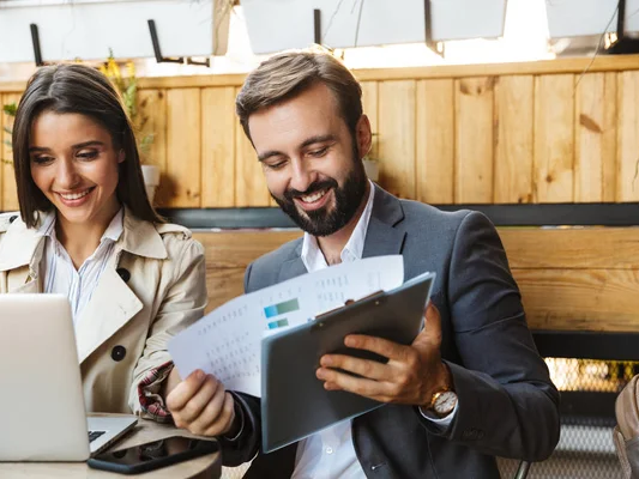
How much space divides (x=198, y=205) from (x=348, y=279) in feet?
5.48

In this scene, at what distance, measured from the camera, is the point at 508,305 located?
1.38 m

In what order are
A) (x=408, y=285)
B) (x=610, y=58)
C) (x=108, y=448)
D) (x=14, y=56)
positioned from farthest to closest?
1. (x=14, y=56)
2. (x=610, y=58)
3. (x=108, y=448)
4. (x=408, y=285)

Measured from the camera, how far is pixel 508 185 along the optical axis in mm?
2416

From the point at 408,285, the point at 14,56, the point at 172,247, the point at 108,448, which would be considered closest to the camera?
the point at 408,285

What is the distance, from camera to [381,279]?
1.07 m

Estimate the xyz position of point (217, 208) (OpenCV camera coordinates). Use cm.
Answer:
(-34, -10, 265)

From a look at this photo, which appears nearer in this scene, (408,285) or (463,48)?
(408,285)

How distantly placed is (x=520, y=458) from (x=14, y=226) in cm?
126

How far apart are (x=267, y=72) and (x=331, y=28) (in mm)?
1021

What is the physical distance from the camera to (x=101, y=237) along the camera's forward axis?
74.7 inches

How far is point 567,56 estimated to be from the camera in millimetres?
2379

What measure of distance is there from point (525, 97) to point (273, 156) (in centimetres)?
119

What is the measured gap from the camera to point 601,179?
7.74 ft

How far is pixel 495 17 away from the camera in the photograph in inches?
91.3

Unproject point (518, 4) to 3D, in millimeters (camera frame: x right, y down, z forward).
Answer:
(628, -743, 2489)

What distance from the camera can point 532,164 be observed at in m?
2.40

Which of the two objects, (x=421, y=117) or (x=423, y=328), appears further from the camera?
(x=421, y=117)

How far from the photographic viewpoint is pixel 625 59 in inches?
91.1

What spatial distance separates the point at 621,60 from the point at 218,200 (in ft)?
4.35

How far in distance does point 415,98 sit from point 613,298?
84 cm

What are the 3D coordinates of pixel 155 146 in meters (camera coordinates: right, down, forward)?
(-0.56, -0.32, 2.67)

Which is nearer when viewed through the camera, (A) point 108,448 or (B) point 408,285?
(B) point 408,285
